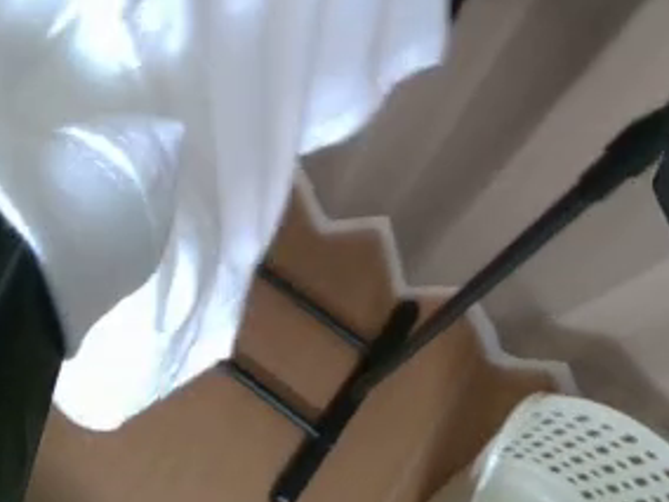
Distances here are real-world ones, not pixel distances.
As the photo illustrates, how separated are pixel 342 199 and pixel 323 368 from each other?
0.952 ft

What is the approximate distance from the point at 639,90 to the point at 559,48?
0.102 meters

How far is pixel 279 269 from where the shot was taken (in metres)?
1.354

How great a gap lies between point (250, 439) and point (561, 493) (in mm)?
516

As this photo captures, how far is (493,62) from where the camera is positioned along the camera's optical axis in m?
0.980

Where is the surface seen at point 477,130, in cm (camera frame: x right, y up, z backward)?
(19.9, 17.0, -107.3)

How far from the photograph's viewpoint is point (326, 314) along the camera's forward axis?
4.395 feet

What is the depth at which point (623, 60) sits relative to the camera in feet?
2.590

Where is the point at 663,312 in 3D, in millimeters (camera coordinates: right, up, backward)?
(481, -88, -1141)

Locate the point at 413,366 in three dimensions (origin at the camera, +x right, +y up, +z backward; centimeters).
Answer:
(13.6, -19.8, -136.1)

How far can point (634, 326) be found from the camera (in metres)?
1.206

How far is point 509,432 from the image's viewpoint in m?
0.995

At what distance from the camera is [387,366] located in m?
1.098

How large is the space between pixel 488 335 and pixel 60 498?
0.767m

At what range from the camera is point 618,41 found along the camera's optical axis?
778 millimetres

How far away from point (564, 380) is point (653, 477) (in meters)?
0.334

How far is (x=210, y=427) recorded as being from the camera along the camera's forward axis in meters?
1.227

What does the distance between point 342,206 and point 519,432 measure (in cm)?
47.9
